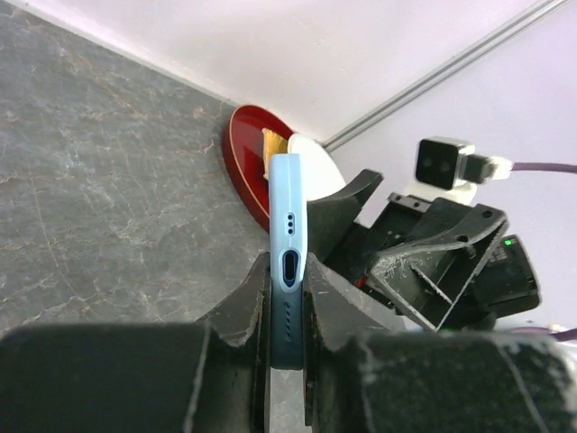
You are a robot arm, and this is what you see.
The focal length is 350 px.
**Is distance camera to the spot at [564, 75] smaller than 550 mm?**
No.

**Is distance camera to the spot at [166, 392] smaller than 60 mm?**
Yes.

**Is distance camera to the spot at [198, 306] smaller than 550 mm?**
Yes.

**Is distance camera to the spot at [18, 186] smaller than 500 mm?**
Yes.

